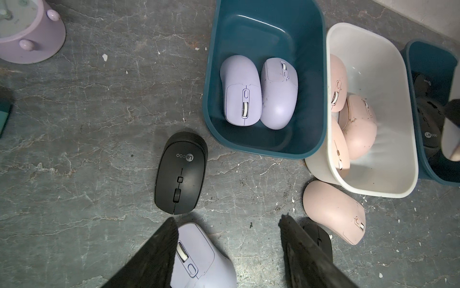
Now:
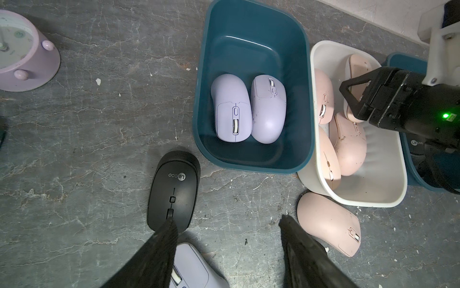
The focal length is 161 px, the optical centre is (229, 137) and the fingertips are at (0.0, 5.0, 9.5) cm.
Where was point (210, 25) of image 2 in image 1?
[222, 2]
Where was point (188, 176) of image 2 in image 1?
[196, 157]
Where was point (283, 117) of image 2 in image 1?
[293, 102]
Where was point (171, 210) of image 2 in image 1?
[178, 190]
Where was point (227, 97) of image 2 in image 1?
[237, 78]
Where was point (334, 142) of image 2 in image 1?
[344, 126]
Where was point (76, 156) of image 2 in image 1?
[84, 133]
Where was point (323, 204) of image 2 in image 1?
[330, 192]
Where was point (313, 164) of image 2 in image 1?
[324, 150]
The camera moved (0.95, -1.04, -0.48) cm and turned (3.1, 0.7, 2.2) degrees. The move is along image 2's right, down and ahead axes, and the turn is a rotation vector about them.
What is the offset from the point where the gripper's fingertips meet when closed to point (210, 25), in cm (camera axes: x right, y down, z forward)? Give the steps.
Match in image 1: (222, 2)
Lens distortion: small
Without the rotation = (222, 2) rotated by (-3.1, -0.7, -2.2) degrees = (216, 16)
Shift in y = 16 - 25 = -9 px, too small to triangulate
Estimated depth ~ 24.1 cm
Right of the camera ~ -2.8 cm
Down from the camera ~ -15.7 cm
From the fingertips = (right, down, depth) - fingertips = (-2.8, -15.7, 24.1) - (0.0, 5.0, 9.5) = (-2.8, -20.7, 14.6) cm
Between the fingers? no
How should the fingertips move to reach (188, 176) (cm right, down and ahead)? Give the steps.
Match in image 1: (196, 157)
Lens distortion: small
Without the rotation = (196, 157) rotated by (-3.1, -0.7, -2.2) degrees = (195, 167)
Shift in y = 167 - 176 = -9 px, too small to triangulate
Estimated depth ~ 20.8 cm
Right of the camera ~ -5.3 cm
Down from the camera ~ 4.7 cm
From the fingertips = (right, down, depth) - fingertips = (-5.3, 4.7, 20.8) - (0.0, 5.0, 9.5) = (-5.3, -0.3, 11.3) cm
Between the fingers? no
